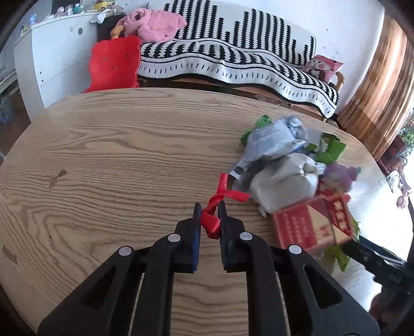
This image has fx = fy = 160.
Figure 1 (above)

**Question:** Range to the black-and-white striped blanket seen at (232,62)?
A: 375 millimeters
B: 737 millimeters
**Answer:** B

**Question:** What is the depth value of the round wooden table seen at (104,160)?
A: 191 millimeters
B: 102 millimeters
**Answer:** A

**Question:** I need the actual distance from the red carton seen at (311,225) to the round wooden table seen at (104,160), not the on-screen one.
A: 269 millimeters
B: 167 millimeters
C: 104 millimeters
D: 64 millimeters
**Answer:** A

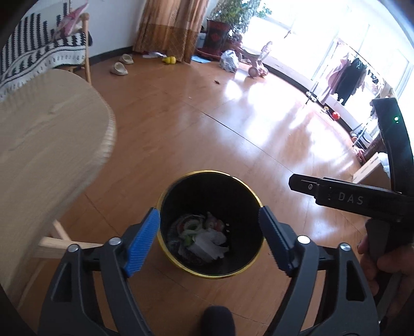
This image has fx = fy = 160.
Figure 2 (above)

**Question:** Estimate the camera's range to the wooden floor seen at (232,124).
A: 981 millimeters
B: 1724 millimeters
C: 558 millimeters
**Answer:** A

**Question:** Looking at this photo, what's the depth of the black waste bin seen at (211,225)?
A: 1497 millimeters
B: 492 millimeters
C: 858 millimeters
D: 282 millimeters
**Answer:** B

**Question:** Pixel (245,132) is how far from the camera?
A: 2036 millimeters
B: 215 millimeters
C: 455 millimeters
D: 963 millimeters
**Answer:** D

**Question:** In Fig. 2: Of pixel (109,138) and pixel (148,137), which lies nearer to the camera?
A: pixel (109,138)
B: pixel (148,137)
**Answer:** A

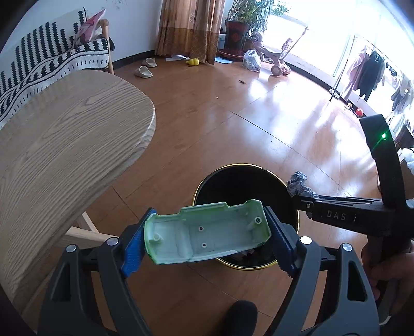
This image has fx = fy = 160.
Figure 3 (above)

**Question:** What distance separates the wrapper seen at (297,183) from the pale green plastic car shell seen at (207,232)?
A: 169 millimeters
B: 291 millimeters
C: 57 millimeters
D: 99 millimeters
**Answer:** A

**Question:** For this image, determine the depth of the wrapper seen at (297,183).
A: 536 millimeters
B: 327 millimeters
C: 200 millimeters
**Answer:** C

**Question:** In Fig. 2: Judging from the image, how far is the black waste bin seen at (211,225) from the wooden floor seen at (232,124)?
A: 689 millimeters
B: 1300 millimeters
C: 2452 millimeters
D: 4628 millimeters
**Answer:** A

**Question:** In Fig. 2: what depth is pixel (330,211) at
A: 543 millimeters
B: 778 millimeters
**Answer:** B

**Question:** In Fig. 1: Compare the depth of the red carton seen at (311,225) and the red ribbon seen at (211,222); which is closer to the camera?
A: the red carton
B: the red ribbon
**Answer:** B

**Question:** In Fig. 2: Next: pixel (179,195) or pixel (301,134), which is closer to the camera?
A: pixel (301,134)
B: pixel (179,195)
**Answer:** B

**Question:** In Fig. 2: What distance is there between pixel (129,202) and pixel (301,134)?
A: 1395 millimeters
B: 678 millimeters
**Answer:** A

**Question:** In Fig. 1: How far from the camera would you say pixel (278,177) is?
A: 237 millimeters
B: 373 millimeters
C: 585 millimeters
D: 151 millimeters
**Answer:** D

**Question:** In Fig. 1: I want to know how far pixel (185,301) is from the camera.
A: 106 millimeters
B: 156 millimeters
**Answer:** A

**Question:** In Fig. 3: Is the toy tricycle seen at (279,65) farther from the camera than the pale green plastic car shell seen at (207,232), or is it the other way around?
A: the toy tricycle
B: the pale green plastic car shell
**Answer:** A

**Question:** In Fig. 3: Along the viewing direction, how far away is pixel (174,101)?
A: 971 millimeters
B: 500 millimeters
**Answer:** A

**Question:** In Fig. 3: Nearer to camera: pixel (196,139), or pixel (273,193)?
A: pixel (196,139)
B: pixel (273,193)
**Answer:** B

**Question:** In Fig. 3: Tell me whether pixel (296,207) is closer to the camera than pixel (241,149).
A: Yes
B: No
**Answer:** A

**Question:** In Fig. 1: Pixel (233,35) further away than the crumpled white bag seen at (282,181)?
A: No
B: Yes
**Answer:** B

